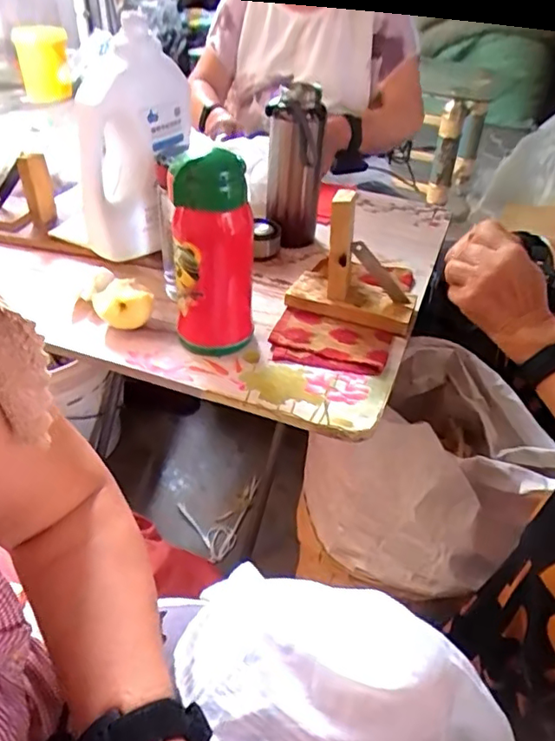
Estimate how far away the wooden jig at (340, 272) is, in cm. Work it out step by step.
Edges: (288, 289), (412, 323)
Actual span ≈ 14.6 cm
Apparent span = √((412 − 288)² + (323 − 289)²) = 129 px
Focal length ≈ 570 px
Depth = focal length × actual span / apparent span = 570 × 14.6 / 129 = 64.5 cm
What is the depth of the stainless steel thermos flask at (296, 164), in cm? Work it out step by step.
Edges: (296, 81), (296, 248)
Actual span ≈ 21.9 cm
Apparent span = 248 − 81 = 167 px
Depth = focal length × actual span / apparent span = 570 × 21.9 / 167 = 74.7 cm
